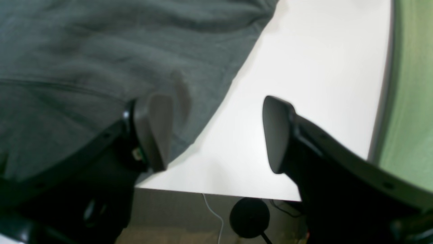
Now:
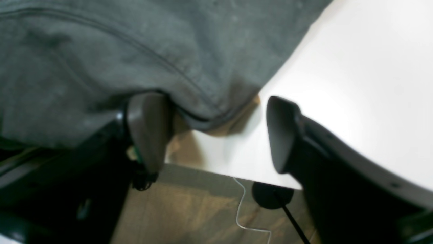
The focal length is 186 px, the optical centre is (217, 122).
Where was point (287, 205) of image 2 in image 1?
[265, 231]
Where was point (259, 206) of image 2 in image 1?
[239, 236]
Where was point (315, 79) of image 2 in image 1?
[235, 113]
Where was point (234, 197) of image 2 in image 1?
[213, 231]
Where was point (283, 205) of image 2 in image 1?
[262, 232]
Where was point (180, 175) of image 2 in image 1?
[154, 214]
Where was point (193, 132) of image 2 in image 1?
hidden
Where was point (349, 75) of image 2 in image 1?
[256, 109]
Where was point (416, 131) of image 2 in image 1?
hidden
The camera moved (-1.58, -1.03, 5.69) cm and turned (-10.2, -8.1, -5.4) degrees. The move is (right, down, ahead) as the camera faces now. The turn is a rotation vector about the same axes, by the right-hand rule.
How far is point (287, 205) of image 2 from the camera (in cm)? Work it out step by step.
In image 1: (265, 231)
Lens distortion: small
With the camera's turn undone = (265, 231) rotated by (10.2, 8.1, 5.4) degrees = (280, 199)
Disparity in x = 280 - 287 = -7 px, too small to triangulate
Depth: about 100.5 cm
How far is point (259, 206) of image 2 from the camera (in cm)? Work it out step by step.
In image 1: (239, 236)
Lens distortion: small
With the camera's turn undone = (239, 236) rotated by (10.2, 8.1, 5.4) degrees = (254, 199)
Disparity in y = 199 - 206 = -7 px, too small to triangulate
Depth: about 100.5 cm
